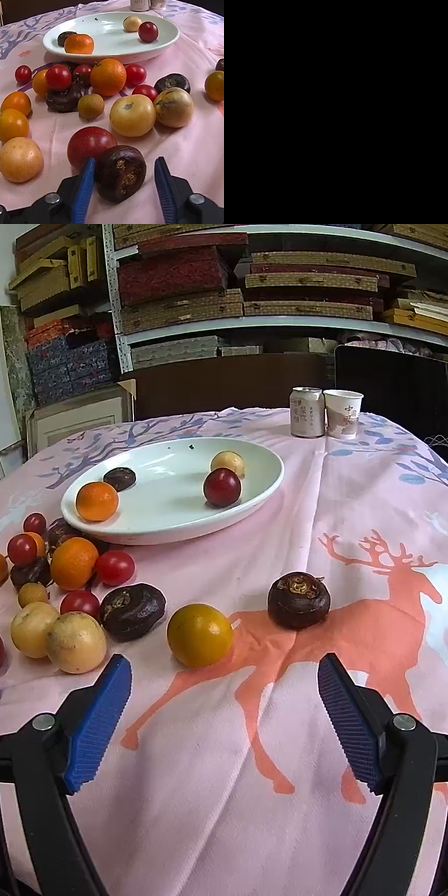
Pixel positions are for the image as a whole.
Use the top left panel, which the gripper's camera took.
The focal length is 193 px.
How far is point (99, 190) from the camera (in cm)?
12.3
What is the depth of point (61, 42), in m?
0.34
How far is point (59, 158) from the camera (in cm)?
17.0
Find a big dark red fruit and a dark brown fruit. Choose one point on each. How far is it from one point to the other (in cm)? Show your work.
Big dark red fruit: at (92, 146), depth ≈ 13.2 cm
Dark brown fruit: at (122, 173), depth ≈ 11.9 cm
Offset in the image plane ≈ 2.6 cm
Depth offset = 13.2 - 11.9 = 1.3 cm
Distance = sqrt(offset in the image plane^2 + depth offset^2) = sqrt(2.6^2 + 1.3^2) = 2.9 cm
